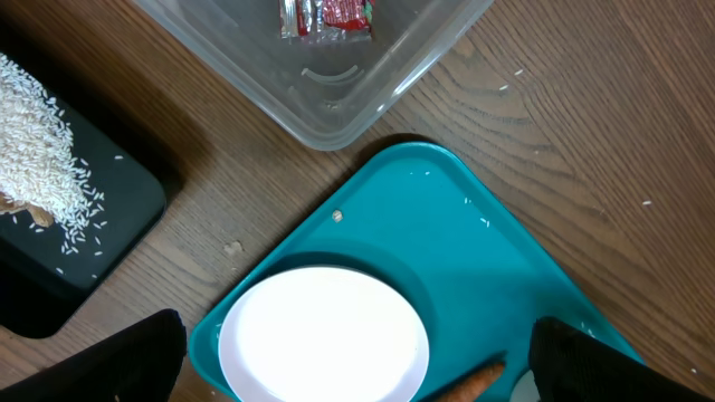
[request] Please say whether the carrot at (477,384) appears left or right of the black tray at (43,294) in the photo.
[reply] right
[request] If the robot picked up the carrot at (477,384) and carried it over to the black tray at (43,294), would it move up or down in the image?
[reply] up
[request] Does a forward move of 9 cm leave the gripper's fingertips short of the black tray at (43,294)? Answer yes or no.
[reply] yes
